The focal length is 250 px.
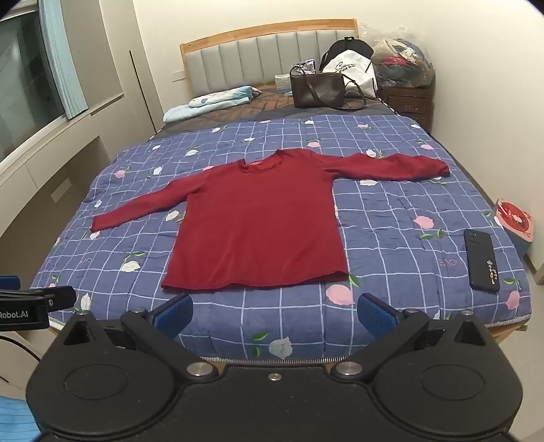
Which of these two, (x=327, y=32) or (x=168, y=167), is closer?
(x=168, y=167)

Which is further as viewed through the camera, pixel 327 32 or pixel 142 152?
pixel 327 32

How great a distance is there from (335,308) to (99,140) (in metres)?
1.906

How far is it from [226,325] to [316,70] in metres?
1.978

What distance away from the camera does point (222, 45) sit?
163.5 centimetres

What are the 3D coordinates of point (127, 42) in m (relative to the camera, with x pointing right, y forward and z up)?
(-1.339, 1.495, 1.743)

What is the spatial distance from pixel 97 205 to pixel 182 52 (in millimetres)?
1692

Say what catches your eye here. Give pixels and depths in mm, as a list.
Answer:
- dark phone [482,260]: 408 mm

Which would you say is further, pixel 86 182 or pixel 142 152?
pixel 86 182

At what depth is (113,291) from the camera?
513 mm

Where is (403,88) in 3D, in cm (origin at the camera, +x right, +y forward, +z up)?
(105.2, 165.2, 120.7)

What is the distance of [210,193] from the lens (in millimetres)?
728

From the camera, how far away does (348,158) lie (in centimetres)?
75.3

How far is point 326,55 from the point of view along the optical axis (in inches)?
60.53

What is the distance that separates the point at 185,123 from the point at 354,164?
1.237 m

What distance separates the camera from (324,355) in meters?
0.414

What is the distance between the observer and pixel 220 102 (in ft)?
5.089

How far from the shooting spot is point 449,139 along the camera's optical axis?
162.9cm
